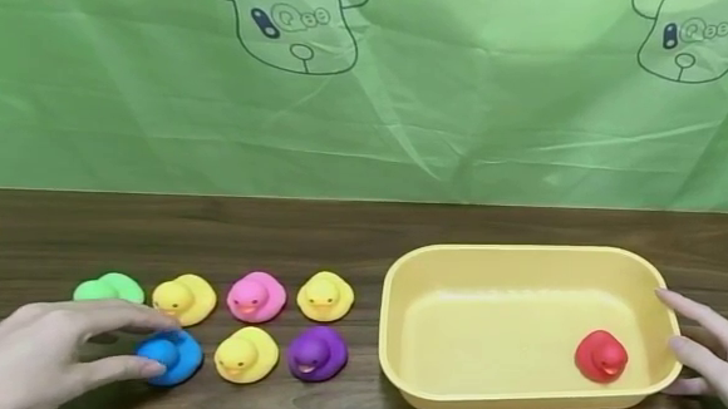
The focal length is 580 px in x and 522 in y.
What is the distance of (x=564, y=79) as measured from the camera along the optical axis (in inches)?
19.46

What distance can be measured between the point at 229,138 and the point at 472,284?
27.1 centimetres

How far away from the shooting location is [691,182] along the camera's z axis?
1.878ft

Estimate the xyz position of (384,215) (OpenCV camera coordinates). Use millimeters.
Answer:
(21, 12, 645)

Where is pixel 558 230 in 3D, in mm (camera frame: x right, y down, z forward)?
(203, 27, 608)

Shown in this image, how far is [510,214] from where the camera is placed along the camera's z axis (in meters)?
0.638

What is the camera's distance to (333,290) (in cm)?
53.7

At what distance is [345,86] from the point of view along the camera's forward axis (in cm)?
53.3

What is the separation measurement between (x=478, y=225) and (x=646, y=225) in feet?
0.634

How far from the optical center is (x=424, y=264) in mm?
524

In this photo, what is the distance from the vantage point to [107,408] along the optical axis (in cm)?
50.7

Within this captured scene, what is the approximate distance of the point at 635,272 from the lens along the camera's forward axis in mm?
484

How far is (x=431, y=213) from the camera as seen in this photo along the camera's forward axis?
643 mm

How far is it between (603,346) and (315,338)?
0.786ft

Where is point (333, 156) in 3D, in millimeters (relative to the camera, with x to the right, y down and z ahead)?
(-26, -50, 613)

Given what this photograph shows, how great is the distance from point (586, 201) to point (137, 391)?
46.3 centimetres

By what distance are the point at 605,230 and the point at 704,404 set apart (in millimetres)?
238
